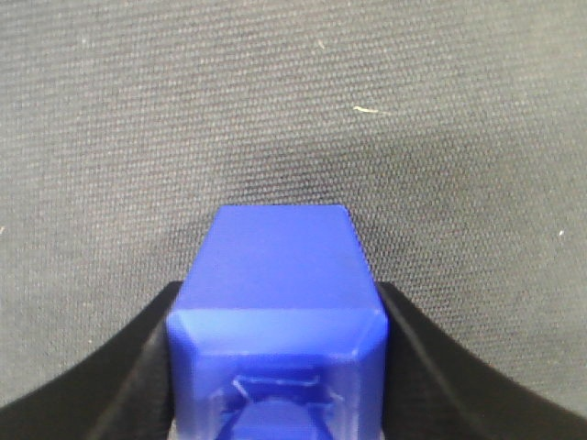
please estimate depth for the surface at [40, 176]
It's roughly 157 millimetres from the lens.

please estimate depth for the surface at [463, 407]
It's roughly 65 millimetres from the lens.

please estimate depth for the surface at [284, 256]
It's roughly 104 millimetres from the lens.

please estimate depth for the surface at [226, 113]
It's roughly 152 millimetres from the lens.

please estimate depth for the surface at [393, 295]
It's roughly 105 millimetres from the lens.

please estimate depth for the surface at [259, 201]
It's roughly 161 millimetres from the lens.

